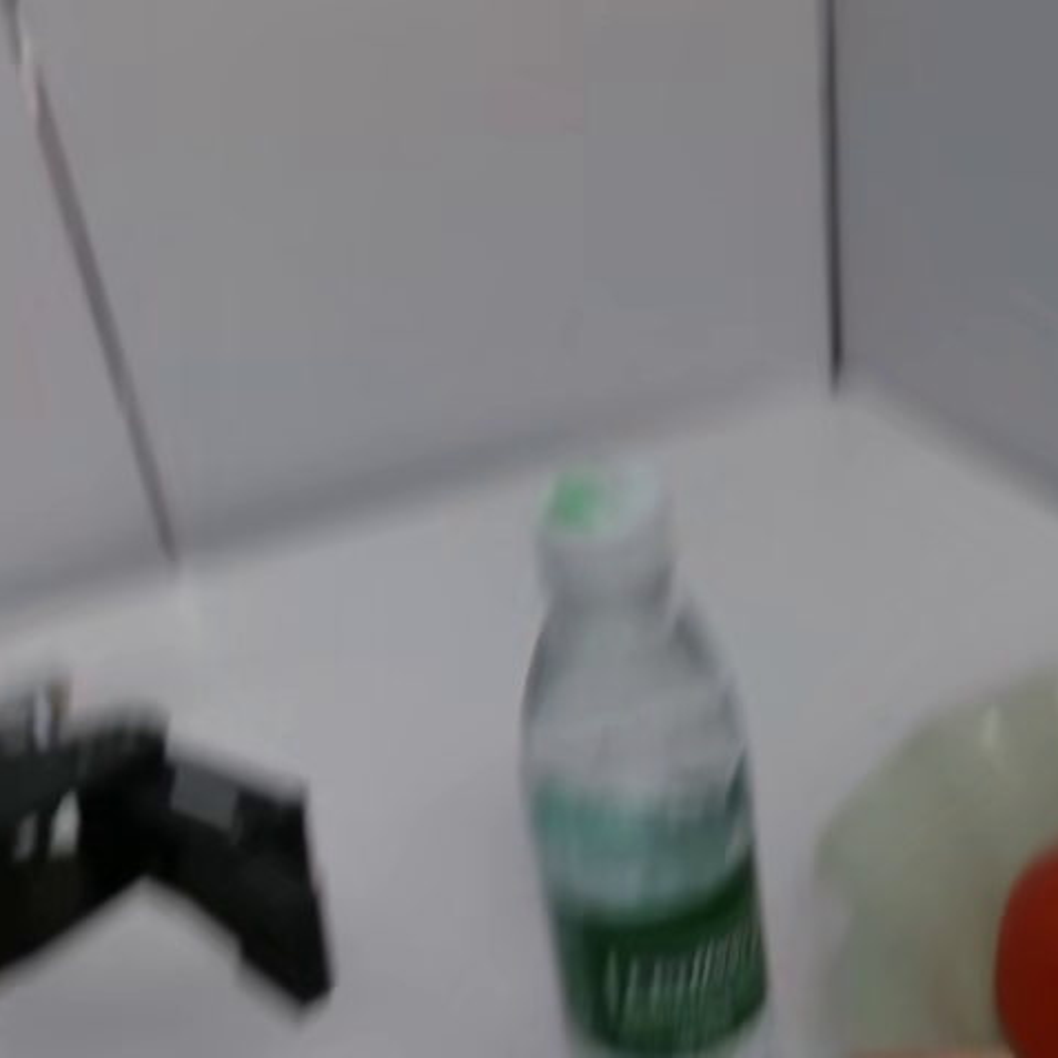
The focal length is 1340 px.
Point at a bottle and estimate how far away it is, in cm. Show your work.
Pixel: (639, 846)
Edges: (521, 773), (749, 754)
Size in the image = √((749 - 521)² + (773 - 754)²) = 229 px
Real size ≈ 6.0 cm
Depth = focal length · real size / size in the image = 1340 · 6.0 / 229 = 35.1 cm
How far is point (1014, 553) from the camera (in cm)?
64.4
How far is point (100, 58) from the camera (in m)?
0.644
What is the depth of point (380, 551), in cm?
74.0
